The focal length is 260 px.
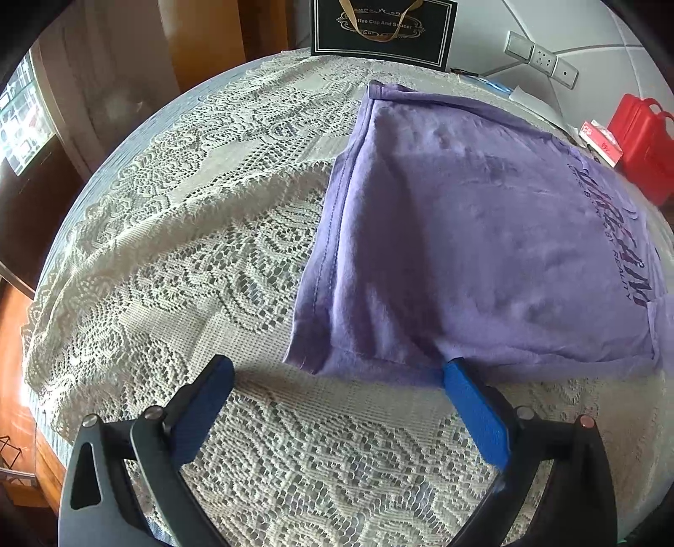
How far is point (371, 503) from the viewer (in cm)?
8.4

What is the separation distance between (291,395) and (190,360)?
0.184ft

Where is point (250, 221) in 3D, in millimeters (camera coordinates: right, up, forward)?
(-55, 41, 155)

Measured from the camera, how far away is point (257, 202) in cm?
15.6

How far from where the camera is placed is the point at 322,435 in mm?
99

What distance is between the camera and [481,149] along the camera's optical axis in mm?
202

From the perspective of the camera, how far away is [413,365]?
10.6cm

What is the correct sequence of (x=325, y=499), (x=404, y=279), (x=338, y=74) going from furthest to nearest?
(x=338, y=74)
(x=404, y=279)
(x=325, y=499)

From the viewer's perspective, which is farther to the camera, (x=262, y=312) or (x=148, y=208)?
(x=148, y=208)

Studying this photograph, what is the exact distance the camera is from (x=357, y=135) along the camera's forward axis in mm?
190

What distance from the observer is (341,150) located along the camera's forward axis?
7.54 inches

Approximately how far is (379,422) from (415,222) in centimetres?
11.0

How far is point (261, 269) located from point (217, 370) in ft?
0.20

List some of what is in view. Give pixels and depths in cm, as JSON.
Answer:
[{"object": "shirt", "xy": [472, 236], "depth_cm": 14.5}]

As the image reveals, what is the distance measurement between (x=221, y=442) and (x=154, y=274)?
0.359 feet

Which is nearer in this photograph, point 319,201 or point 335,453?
point 335,453

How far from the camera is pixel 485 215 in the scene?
0.515ft

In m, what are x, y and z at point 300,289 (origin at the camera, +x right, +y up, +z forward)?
(-0.016, -0.002, 0.116)
